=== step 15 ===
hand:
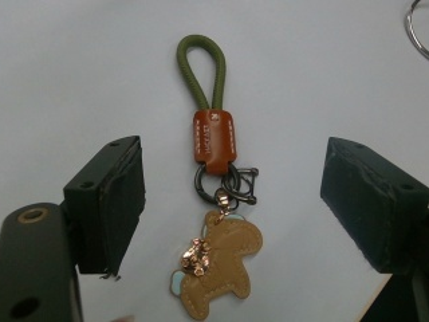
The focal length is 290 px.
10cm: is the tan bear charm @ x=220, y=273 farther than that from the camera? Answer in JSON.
{"value": true}

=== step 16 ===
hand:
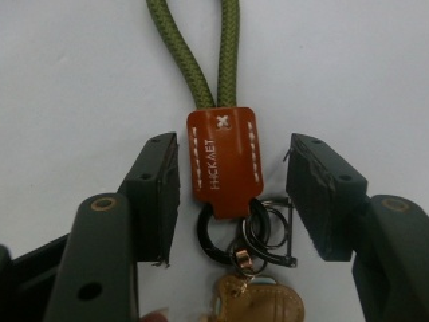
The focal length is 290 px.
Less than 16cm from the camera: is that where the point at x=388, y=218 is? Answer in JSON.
{"value": true}

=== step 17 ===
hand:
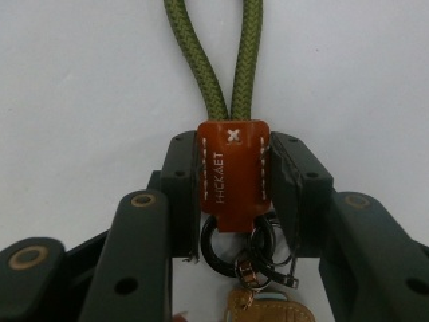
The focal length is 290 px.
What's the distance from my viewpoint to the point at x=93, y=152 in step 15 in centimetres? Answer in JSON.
{"value_cm": 17.0}

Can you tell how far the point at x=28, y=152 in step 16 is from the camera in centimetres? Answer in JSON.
{"value_cm": 10.8}

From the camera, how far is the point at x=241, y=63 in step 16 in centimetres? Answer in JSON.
{"value_cm": 11.5}

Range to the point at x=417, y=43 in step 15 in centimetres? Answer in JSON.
{"value_cm": 25.3}

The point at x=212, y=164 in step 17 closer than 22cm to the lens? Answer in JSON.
{"value": true}

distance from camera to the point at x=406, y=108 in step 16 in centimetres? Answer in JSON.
{"value_cm": 12.2}

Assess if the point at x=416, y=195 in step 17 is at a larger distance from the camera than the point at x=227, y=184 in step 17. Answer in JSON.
{"value": true}

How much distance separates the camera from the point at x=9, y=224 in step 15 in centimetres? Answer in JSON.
{"value_cm": 6.8}

